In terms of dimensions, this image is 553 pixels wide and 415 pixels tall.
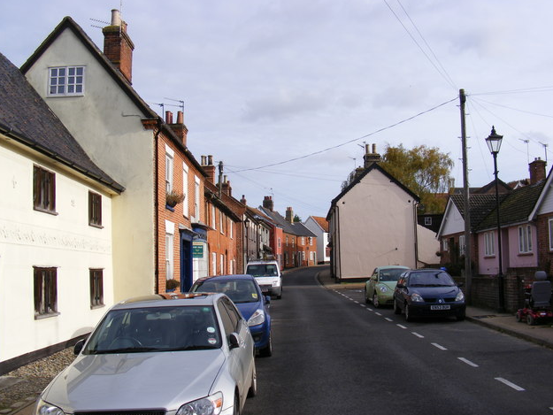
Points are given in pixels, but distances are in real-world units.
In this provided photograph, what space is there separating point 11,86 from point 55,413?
11.9m

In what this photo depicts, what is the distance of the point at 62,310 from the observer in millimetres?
11772

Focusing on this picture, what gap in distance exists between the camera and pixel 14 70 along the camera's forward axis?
15929 mm

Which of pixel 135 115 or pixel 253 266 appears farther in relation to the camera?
pixel 253 266

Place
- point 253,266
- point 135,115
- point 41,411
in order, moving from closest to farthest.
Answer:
1. point 41,411
2. point 135,115
3. point 253,266

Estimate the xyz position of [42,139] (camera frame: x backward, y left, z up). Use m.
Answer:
(-12.08, 5.21, 1.52)

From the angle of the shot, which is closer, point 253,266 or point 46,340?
point 46,340

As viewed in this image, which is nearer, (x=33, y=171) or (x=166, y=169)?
(x=33, y=171)

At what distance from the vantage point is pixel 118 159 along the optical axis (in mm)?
16180

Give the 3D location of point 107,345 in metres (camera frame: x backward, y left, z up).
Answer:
(-5.85, 1.83, -1.49)

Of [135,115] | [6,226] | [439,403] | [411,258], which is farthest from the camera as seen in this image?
[411,258]

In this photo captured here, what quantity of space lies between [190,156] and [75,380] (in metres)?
16.3

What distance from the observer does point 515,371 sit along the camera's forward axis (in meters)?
8.57

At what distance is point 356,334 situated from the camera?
13.3 meters

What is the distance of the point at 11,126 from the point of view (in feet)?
32.8

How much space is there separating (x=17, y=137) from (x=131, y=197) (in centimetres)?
650

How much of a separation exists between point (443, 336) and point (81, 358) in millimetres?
9327

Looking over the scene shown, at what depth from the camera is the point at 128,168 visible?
16.1 meters

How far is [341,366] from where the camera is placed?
9.14 meters

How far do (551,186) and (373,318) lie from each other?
11036 mm

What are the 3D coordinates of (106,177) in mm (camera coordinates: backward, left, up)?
(-15108, 4739, 839)

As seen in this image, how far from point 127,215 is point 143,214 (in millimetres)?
501

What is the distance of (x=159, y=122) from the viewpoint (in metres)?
16.1
